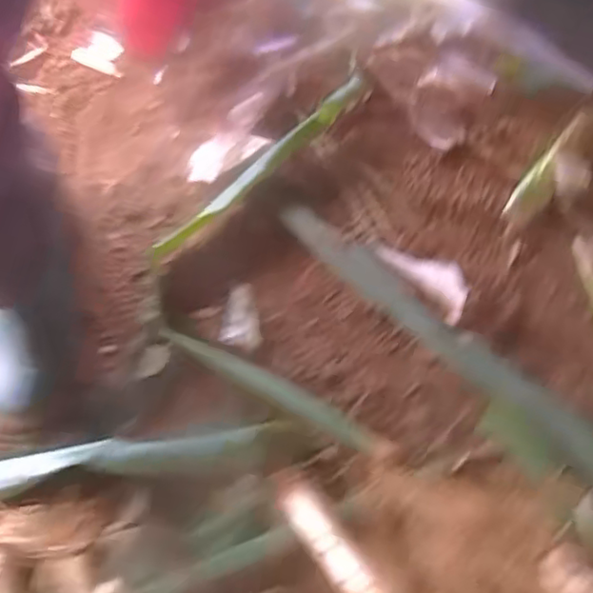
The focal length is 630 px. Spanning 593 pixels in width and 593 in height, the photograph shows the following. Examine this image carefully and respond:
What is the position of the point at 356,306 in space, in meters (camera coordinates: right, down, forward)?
(0.051, 0.009, 0.538)

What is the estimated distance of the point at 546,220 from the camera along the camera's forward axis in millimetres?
569

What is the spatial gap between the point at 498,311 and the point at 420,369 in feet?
0.277

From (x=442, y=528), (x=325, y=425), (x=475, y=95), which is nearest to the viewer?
(x=442, y=528)

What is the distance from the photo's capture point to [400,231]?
554 millimetres

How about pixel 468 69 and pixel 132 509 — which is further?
pixel 468 69

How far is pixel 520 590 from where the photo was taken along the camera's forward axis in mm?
376

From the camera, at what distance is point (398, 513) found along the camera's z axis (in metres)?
0.462

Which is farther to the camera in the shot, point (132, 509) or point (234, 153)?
point (234, 153)

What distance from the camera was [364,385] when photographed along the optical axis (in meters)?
0.513

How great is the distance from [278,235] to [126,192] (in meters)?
0.154

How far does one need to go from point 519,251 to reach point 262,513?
0.999 feet

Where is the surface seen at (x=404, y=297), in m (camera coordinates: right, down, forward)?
(0.090, 0.000, 0.531)

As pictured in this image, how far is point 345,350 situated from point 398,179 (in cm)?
17.1

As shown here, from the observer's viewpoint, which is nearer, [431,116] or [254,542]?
[254,542]

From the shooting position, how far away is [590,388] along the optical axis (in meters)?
0.498

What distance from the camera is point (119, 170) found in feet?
1.985

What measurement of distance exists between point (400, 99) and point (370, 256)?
6.67 inches

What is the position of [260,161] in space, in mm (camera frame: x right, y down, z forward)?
(-33, -122, 569)

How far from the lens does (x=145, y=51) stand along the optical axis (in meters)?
0.646

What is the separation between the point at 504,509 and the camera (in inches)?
16.06

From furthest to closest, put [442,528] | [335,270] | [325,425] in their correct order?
[335,270], [325,425], [442,528]

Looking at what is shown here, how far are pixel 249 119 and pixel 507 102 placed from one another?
0.812 ft
